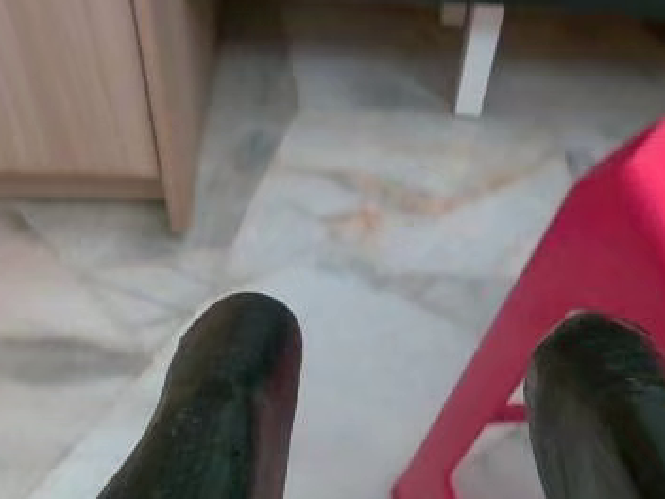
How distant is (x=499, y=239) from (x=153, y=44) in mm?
455

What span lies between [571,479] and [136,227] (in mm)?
860

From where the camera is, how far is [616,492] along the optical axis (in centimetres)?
6.9

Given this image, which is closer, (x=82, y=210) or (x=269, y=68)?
(x=82, y=210)

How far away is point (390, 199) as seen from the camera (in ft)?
3.160

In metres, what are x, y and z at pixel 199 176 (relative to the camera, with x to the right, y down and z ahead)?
(-0.168, -0.089, 0.971)

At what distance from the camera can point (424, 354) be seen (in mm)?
802

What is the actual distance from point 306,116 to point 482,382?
2.126 feet

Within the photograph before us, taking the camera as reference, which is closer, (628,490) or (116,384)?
(628,490)

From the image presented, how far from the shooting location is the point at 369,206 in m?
0.953

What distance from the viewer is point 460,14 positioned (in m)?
1.251

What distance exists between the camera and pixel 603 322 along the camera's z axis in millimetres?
98

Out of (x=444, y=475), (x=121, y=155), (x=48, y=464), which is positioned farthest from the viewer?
(x=121, y=155)

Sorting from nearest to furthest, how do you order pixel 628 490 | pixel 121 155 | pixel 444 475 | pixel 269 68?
pixel 628 490, pixel 444 475, pixel 121 155, pixel 269 68

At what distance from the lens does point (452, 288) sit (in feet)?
2.856

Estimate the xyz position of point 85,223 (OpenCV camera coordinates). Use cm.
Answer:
(-28.8, -2.8, 90.1)

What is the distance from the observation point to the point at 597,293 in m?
0.351

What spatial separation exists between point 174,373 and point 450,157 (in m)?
0.969

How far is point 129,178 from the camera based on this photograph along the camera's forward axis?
0.840m

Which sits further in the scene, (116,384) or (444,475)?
(116,384)

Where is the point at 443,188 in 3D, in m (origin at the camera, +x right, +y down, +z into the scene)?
(0.140, -0.077, 0.986)

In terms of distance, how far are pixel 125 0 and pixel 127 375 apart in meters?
0.351

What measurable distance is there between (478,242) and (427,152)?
17.2 centimetres
